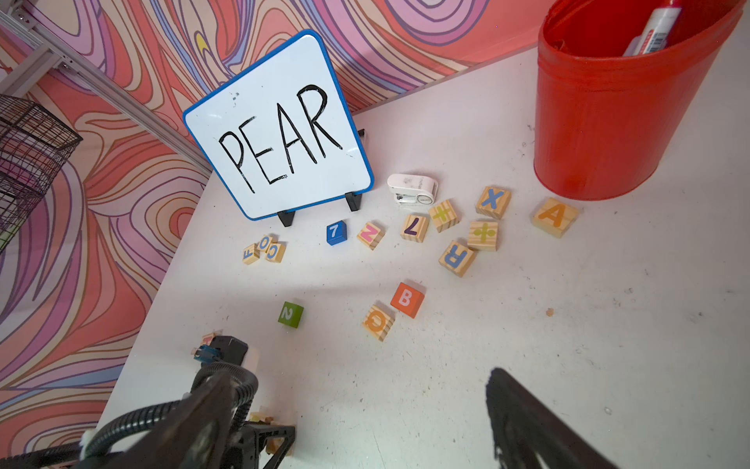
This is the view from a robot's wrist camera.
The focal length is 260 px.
The gap between the jaw tips and the green painted cube at pixel (290, 316) is about 32.6 cm.
To bring the tool in line with the white stapler at pixel (415, 189), nudge it right.
The lateral move that lines the hand up with the division-sign block at pixel (371, 235) is 1.0 cm right.
